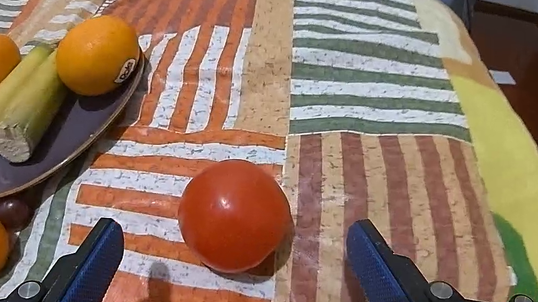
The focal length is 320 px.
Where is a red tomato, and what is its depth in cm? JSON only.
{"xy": [235, 218], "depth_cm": 12.1}
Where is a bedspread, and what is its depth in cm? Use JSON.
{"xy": [296, 50], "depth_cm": 22.0}
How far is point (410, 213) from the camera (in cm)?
14.3
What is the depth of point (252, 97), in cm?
21.7
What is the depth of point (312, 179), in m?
0.163
